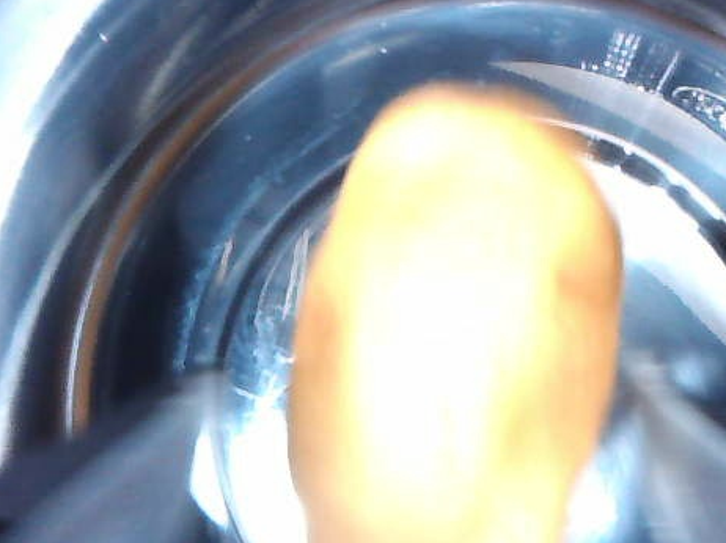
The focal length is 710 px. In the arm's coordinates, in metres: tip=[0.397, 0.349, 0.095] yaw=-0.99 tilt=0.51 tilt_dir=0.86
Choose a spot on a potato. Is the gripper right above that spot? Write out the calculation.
Potato: pixel (456, 388)
Spot straight below the gripper: (436, 379)
Gap right in the image ~ 0.010 m
Gap up in the image ~ 0.002 m
Image right, in the arm's axes = (cos(yaw), sin(yaw)) = (cos(-0.99), sin(-0.99)) = (0.549, -0.836)
Image up, in the arm's axes = (-sin(yaw), cos(yaw)) = (0.836, 0.549)
Move = gap right * image right + gap up * image up = 0.010 * (0.549, -0.836) + 0.002 * (0.836, 0.549) = (0.007, -0.007) m
Goal = tip + move = (0.397, 0.349) + (0.007, -0.007) = (0.404, 0.342) m
Distance to move = sqrt(0.007**2 + (-0.007)**2) = 0.010 m
Lined up (within 0.02 m)? 0.010 < 0.02, so yes
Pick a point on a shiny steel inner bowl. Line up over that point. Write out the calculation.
Shiny steel inner bowl: pixel (65, 182)
Spot straight below the gripper: (436, 379)
Gap right in the image ~ -0.069 m
Gap up in the image ~ 0.037 m
Image right, in the arm's axes = (cos(yaw), sin(yaw)) = (cos(-0.99), sin(-0.99)) = (0.549, -0.836)
Image up, in the arm's axes = (-sin(yaw), cos(yaw)) = (0.836, 0.549)
Move = gap right * image right + gap up * image up = -0.069 * (0.549, -0.836) + 0.037 * (0.836, 0.549) = (-0.007, 0.078) m
Goal = tip + move = (0.397, 0.349) + (-0.007, 0.078) = (0.390, 0.427) m
Distance to move = sqrt((-0.007)**2 + 0.078**2) = 0.078 m
Already lined up (within 0.02 m)? 0.078 >= 0.02, so no
